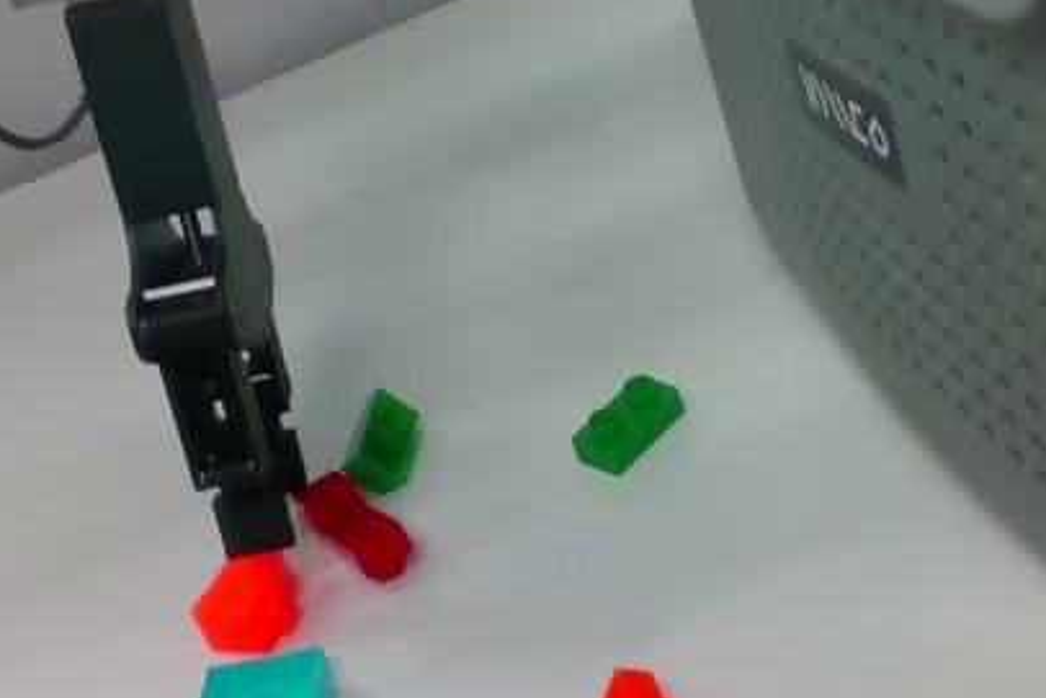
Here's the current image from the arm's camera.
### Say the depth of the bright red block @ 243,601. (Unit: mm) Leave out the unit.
421

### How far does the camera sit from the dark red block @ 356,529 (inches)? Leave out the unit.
17.1

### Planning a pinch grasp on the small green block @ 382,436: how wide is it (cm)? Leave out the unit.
2.1

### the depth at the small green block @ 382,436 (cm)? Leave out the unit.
47.3

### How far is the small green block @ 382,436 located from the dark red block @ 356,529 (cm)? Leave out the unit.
4.5

